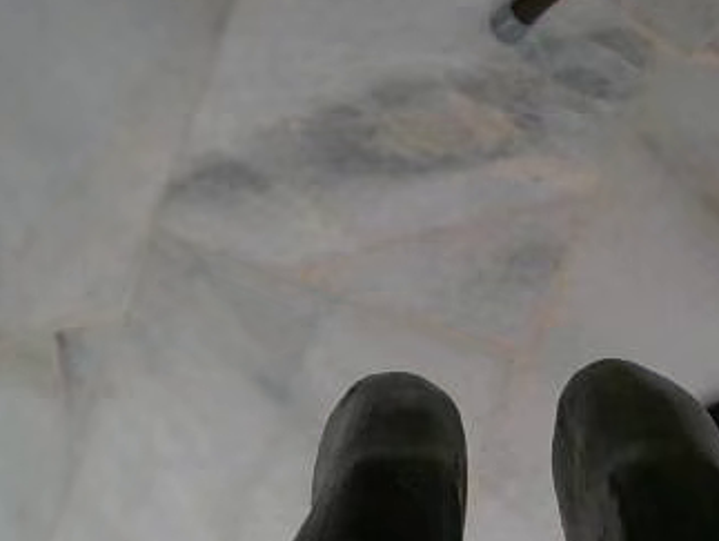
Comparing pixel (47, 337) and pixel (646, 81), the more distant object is pixel (47, 337).
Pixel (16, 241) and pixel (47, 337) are nine centimetres apart.
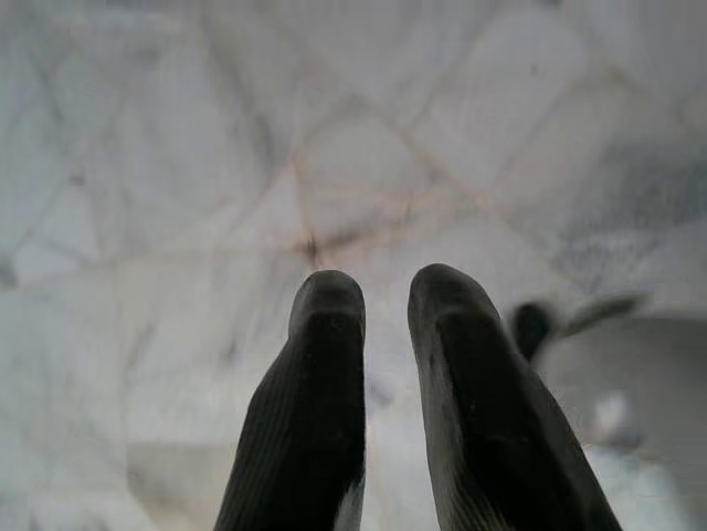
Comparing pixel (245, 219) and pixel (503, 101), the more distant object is pixel (245, 219).
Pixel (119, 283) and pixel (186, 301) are fourteen centimetres apart.
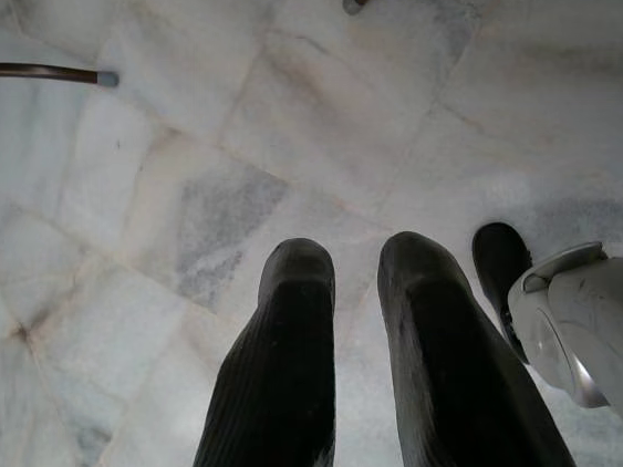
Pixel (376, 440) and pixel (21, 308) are seventy-one centimetres apart.
